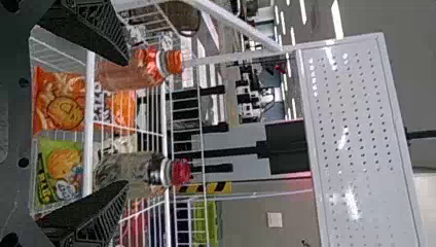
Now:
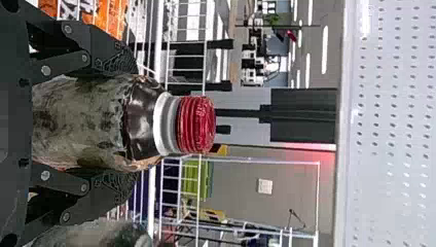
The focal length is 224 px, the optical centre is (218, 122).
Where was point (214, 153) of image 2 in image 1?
[220, 192]
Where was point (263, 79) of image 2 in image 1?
[260, 111]
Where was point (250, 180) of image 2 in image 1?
[259, 215]
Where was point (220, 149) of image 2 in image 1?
[225, 187]
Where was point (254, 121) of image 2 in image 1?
[253, 157]
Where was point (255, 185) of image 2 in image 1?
[265, 220]
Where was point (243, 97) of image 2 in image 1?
[239, 135]
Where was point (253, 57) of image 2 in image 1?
[247, 92]
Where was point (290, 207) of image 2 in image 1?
[302, 238]
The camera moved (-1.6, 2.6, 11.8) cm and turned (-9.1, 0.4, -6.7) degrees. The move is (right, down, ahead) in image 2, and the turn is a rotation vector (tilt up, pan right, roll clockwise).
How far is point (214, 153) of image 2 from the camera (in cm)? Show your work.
In image 1: (220, 192)
Lens distortion: small
With the camera's turn undone = (220, 192) rotated by (9.1, -0.4, 6.7) degrees = (213, 154)
Parallax in x = 213 - 214 = -1 px, too small to triangulate
Depth: about 202.7 cm
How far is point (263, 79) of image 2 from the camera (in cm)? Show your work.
In image 1: (260, 111)
Lens distortion: small
With the camera's turn undone = (260, 111) rotated by (9.1, -0.4, 6.7) degrees = (262, 80)
Parallax in x = 262 - 263 = -1 px, too small to triangulate
Depth: about 850.7 cm
